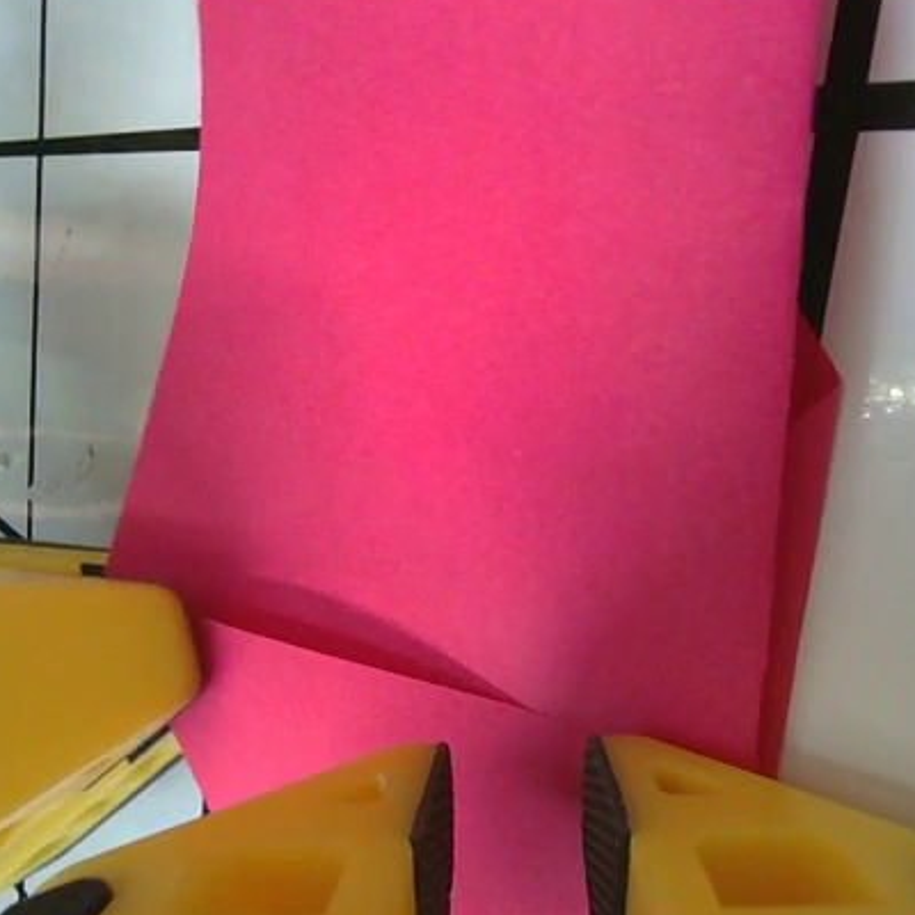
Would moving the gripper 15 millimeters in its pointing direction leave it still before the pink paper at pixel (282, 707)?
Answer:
Yes
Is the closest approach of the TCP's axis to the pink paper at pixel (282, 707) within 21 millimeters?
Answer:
No
